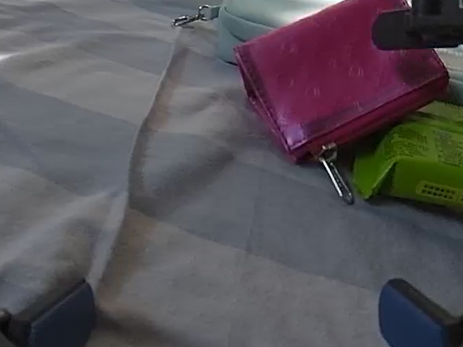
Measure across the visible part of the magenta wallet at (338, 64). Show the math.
Actual span ~ 7.0 cm
Opposite edges: (316, 12), (369, 134)
Apparent span = sqrt((369 - 316)**2 + (134 - 12)**2) = 133 px
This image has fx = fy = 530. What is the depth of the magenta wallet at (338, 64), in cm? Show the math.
Distance from the camera = focal length * actual span / apparent span = 530 * 7.0 / 133 = 27.9 cm
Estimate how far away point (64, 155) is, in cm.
21.4
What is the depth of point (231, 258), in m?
0.197
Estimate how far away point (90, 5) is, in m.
0.369
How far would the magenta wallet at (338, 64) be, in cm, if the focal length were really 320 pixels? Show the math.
Distance from the camera = focal length * actual span / apparent span = 320 * 7.0 / 133 = 16.8 cm
